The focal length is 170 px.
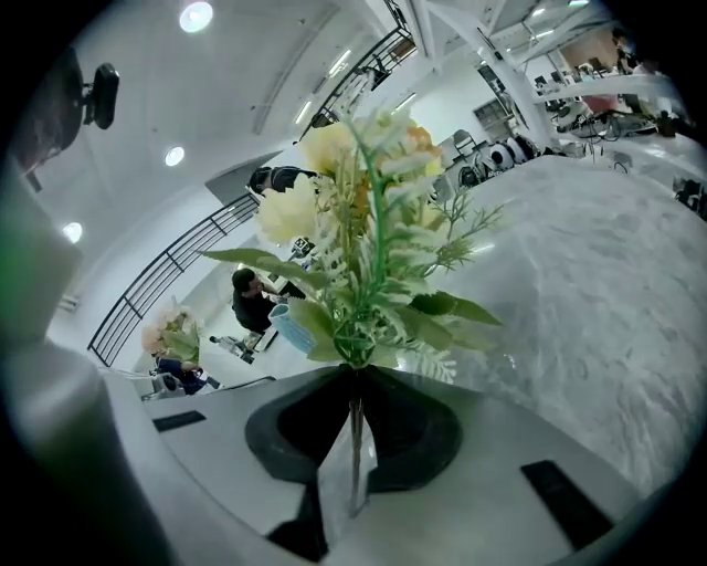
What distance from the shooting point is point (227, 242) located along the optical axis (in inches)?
146.96

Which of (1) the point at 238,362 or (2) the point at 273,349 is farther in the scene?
(2) the point at 273,349

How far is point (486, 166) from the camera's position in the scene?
5.025 feet

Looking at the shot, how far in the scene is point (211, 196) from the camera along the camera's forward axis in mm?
3735

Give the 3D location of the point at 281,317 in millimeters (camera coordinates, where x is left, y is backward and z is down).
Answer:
(113, -231, 48)

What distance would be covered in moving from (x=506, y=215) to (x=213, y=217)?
19.178 feet

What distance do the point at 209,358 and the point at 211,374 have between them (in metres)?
0.04

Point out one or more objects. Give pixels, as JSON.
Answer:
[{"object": "yellow-and-peach bouquet", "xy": [354, 189]}]

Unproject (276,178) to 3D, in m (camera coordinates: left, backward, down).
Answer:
(0.505, -0.874, -0.665)

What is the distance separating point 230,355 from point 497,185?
2.262ft

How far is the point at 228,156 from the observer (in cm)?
396.6

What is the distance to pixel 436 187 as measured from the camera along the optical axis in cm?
320.1

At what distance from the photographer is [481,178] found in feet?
5.33

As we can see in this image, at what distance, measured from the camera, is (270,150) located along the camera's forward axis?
5.10m

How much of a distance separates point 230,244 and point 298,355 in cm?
489.1

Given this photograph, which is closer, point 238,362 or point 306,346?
point 306,346

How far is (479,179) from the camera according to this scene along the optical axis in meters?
1.64
